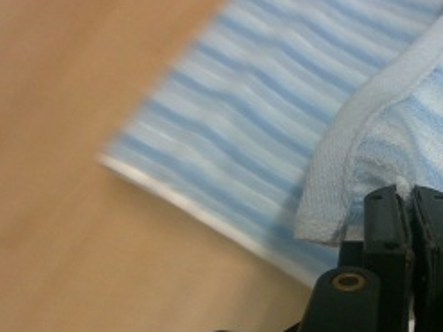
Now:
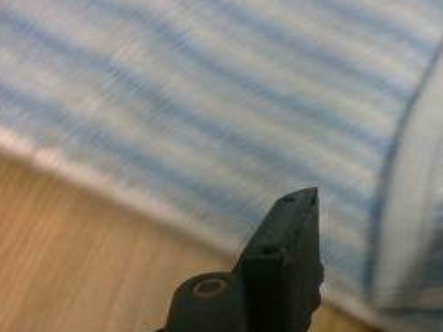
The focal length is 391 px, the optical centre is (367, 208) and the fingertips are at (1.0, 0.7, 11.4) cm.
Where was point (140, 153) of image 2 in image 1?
[220, 189]
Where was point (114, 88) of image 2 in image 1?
[209, 145]
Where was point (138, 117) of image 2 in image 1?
[222, 166]
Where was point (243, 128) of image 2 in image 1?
[289, 175]
